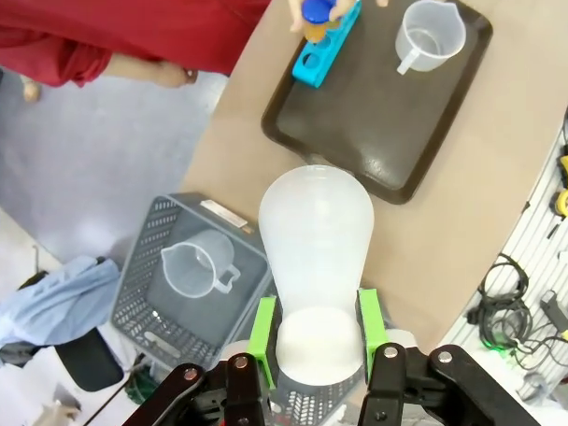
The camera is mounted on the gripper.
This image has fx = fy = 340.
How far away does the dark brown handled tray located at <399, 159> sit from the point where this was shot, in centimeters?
55.6 centimeters.

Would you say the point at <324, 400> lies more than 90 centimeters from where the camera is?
No.

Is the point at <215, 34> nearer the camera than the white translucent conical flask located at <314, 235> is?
No.

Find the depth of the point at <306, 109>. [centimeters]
56.8 centimeters.

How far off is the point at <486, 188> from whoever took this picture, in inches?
21.3 inches.

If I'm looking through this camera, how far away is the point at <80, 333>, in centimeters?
131.8 centimeters.

